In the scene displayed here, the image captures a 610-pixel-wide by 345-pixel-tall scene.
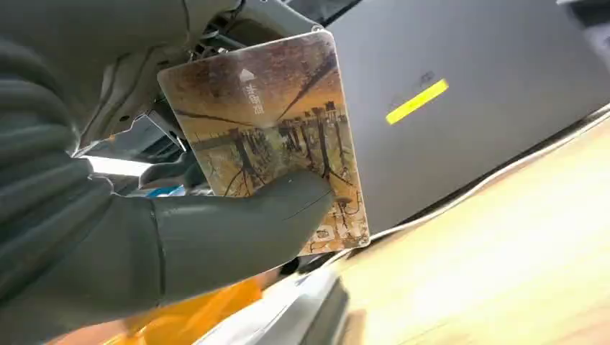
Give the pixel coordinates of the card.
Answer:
(278, 129)

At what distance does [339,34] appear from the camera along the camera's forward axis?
356mm
